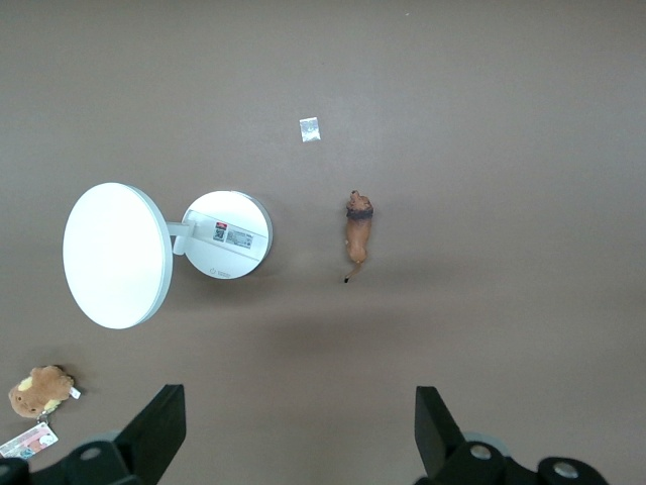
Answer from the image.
Question: Is the card tag near [30, 441] less than 1400 mm away from where the picture was taken?
Answer: yes

Question: Not the pixel distance, the real one: how far is pixel [460, 65] from the card tag near [30, 441]? Answer in millimeters.
Answer: I'd say 820 mm.

Question: Pixel [521, 91] from pixel [270, 458], distance? Answer in millimeters.
Answer: Close to 637 mm.

Question: How much greater is the camera distance to pixel [270, 458] than to pixel [562, 94]? Answer in millimeters.
Answer: Close to 79 mm.

Question: For the log: distance between pixel [515, 255] and pixel [86, 286]? Answer in millimeters.
Answer: It's about 517 mm.

Question: Work out how far pixel [345, 18] is from the camera's viewpoint. Answer in millimeters.
Answer: It's 506 mm away.

Question: From where this photo was taken, how far away is pixel [521, 91]? Answer in millimeters.
Answer: It's 516 mm away.

